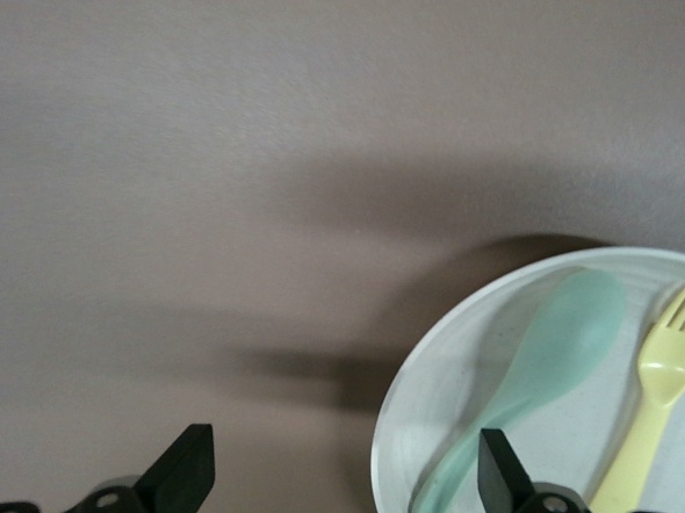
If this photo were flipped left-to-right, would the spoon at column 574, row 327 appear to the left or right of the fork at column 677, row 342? right
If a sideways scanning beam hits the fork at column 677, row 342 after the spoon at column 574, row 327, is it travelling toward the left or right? right
